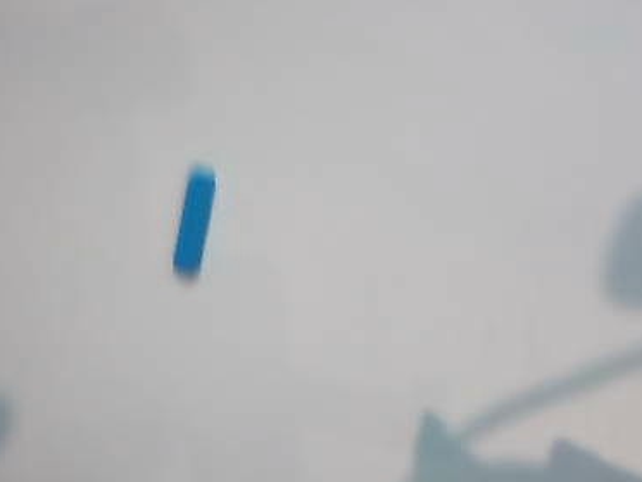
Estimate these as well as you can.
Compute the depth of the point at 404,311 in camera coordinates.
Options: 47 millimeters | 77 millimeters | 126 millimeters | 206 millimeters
206 millimeters
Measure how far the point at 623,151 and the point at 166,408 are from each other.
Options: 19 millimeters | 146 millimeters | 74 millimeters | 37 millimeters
146 millimeters
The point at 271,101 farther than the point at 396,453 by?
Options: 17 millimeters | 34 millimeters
34 millimeters
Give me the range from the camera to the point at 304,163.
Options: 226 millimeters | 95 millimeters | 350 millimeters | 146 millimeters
226 millimeters
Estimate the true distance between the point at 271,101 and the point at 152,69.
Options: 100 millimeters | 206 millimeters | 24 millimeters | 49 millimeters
49 millimeters
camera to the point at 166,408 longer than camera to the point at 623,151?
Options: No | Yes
Yes
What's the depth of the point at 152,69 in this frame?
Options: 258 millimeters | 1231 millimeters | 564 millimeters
258 millimeters
